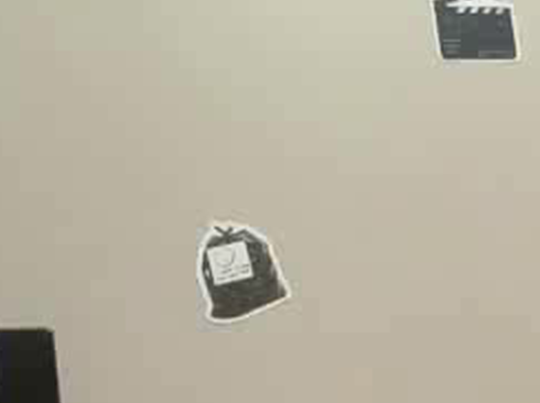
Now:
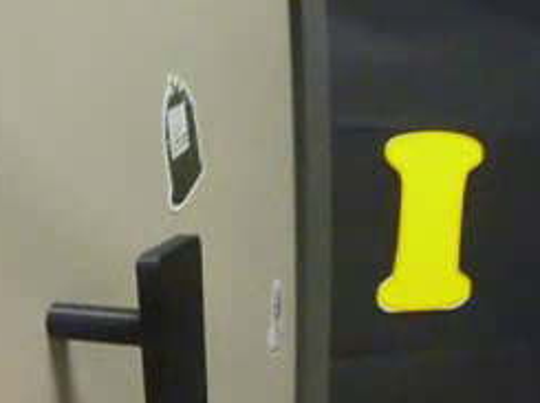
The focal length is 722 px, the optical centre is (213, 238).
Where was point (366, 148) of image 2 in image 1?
hidden
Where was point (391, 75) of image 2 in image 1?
hidden
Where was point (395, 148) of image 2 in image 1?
hidden
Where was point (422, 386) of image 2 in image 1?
out of view
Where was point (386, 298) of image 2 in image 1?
hidden
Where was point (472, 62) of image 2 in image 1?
out of view
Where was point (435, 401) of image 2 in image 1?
out of view
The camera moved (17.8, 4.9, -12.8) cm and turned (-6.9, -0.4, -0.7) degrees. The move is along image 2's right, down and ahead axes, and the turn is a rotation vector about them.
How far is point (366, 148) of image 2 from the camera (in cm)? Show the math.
In image 1: hidden, so can't triangulate
Depth ≈ 104.8 cm
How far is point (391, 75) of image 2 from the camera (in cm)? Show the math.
In image 1: hidden, so can't triangulate
Depth ≈ 103.0 cm
